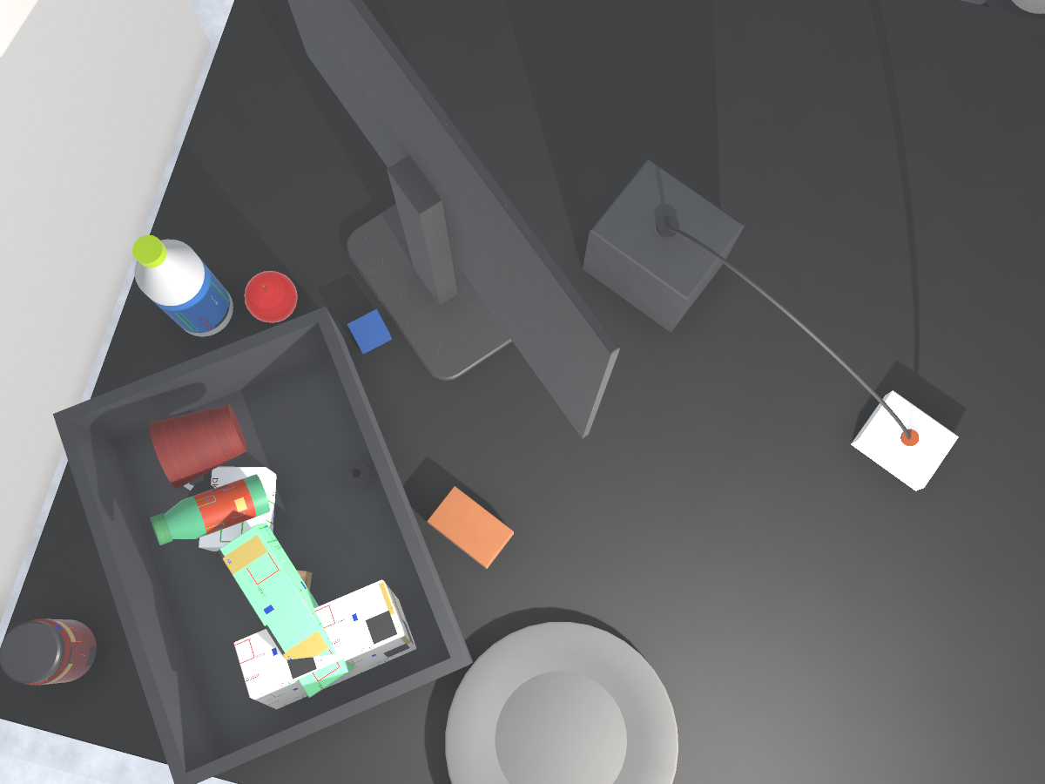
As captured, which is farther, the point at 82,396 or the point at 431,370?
the point at 82,396

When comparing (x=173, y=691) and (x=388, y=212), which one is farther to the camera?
(x=388, y=212)

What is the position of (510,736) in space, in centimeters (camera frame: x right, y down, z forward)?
(-1.3, 37.0, 111.2)

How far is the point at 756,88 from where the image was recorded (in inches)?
50.96

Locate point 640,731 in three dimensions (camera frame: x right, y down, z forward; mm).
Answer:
(126, 363, 1110)

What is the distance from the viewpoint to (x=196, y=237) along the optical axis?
1.243 m

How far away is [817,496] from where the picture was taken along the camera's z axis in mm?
1178

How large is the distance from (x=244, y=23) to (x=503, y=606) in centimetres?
79.3

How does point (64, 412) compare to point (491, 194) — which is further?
point (64, 412)

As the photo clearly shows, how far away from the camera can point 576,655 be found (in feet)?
3.694

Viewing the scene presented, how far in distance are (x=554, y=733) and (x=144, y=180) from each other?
49.46 inches

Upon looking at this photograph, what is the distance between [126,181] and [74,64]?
0.913 ft

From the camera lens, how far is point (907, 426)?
116.7 centimetres

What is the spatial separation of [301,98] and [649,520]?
0.669m

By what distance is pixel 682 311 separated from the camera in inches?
45.18

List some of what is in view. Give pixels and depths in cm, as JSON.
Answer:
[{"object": "bottle", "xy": [181, 285], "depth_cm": 107.7}]

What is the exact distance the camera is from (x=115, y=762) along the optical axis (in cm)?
167.5

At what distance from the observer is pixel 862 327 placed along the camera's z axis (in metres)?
1.224
